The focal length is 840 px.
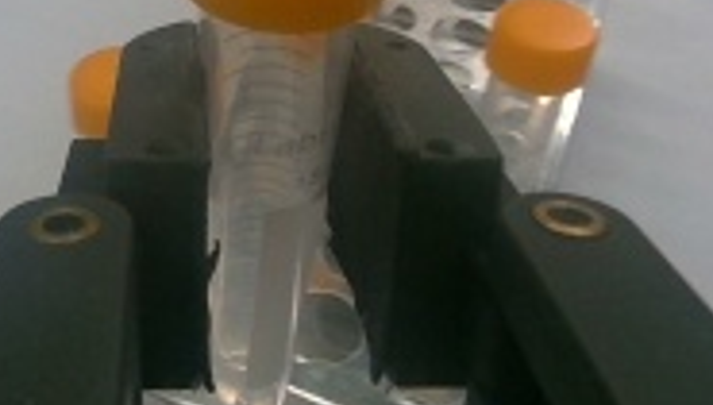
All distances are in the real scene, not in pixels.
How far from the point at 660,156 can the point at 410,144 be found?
0.952ft

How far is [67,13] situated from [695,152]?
0.909 ft

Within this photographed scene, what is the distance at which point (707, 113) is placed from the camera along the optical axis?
367 mm

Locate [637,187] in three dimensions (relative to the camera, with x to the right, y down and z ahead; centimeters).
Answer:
(10.2, -0.7, 33.5)

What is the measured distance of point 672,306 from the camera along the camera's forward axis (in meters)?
0.07

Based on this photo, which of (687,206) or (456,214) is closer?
(456,214)

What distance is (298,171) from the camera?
90 mm

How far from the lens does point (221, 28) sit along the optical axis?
74mm

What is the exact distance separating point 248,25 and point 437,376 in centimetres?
4.0

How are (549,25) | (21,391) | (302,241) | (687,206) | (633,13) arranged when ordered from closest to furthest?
(21,391)
(302,241)
(549,25)
(687,206)
(633,13)

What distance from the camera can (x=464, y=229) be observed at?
81 millimetres

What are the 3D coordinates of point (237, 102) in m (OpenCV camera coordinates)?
(-0.012, -0.010, 0.082)

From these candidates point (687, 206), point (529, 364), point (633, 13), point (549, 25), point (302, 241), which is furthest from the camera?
point (633, 13)

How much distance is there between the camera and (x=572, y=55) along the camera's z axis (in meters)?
0.17

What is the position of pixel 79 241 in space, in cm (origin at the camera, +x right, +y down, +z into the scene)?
(-2.3, 0.3, 6.9)

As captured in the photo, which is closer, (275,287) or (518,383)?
(518,383)

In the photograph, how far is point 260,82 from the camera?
7.9 cm

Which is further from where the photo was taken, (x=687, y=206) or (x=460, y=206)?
(x=687, y=206)

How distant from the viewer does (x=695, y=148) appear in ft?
1.16

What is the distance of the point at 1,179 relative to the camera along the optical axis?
307 millimetres

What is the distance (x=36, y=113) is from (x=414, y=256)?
290mm

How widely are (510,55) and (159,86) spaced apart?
0.351ft

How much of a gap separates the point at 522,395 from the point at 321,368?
0.361ft
